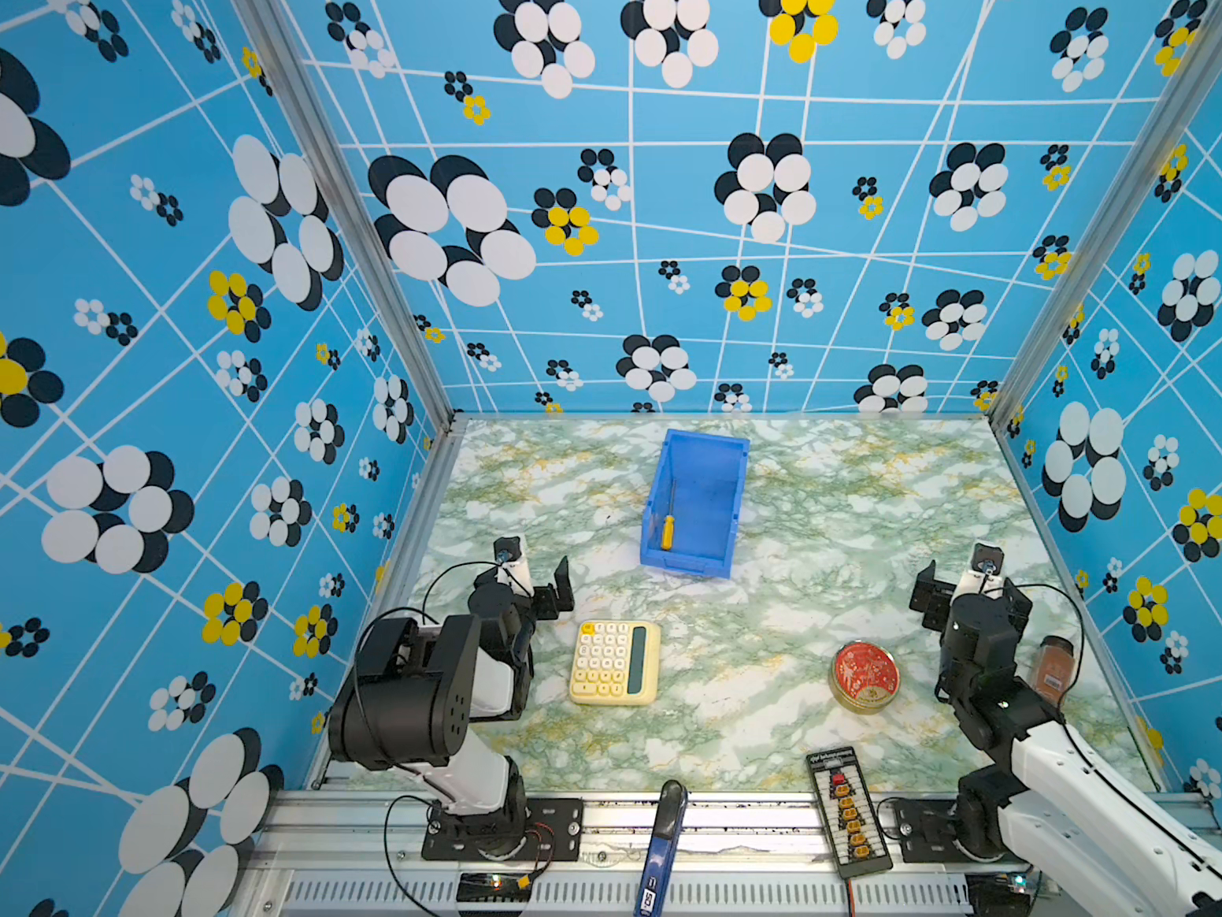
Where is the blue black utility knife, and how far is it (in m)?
(675, 796), 0.732 m
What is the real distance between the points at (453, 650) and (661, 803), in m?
0.382
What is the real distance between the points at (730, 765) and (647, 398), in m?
0.726
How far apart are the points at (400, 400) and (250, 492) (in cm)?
41.3
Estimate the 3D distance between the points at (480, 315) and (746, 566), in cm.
67.0
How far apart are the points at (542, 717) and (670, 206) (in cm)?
80.9
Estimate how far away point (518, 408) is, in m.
1.256
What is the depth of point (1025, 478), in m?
1.175
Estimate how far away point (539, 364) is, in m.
1.172
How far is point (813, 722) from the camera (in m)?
0.839
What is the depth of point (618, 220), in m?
0.942
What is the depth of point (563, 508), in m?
1.084
